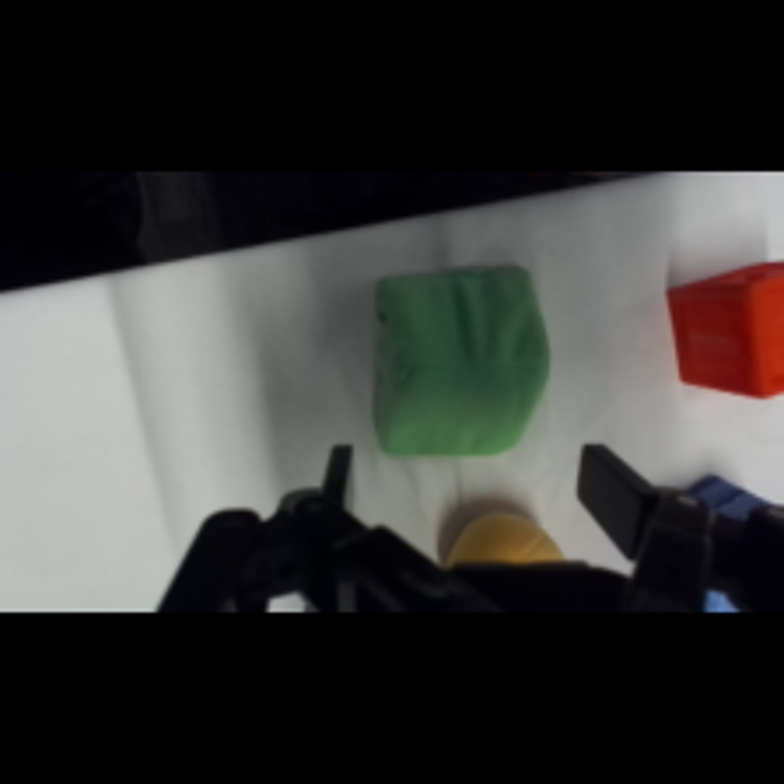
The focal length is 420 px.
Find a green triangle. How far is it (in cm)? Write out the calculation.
Position in the image: (460, 358)
Edges: (462, 271), (462, 453)
Size in pixels = 453 − 271 = 182 px
Real size ≈ 9.1 cm
Distance from the camera = focal length × real size ÷ size in pixels = 420 × 9.1 ÷ 182 = 21.0 cm
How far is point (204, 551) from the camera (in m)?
0.09
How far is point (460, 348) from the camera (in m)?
0.19
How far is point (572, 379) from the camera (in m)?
0.24
